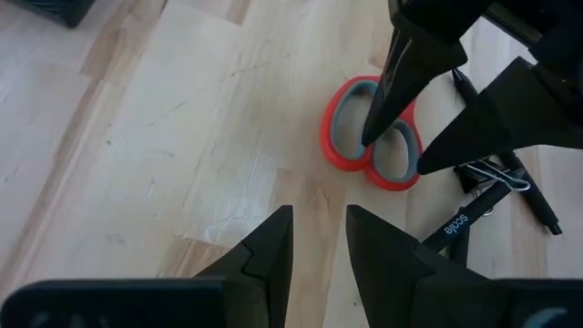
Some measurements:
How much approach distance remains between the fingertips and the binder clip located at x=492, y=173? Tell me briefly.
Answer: Around 8.8 cm to go.
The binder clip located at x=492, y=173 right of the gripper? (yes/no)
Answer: yes
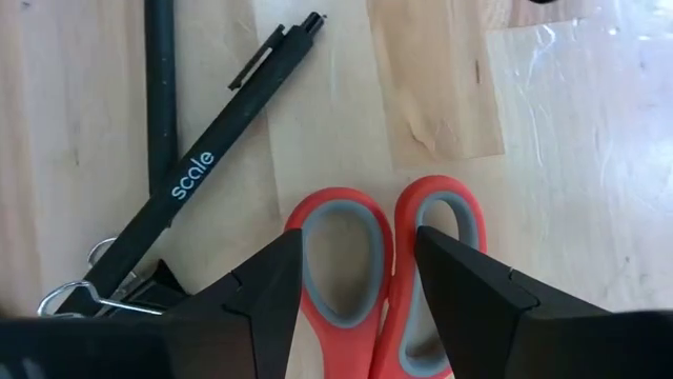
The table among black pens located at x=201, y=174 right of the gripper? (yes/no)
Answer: no
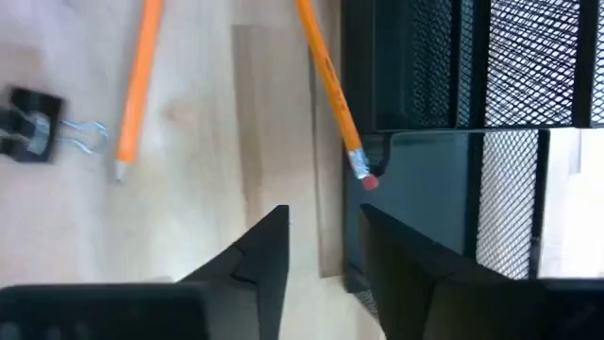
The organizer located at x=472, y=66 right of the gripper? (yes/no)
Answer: yes
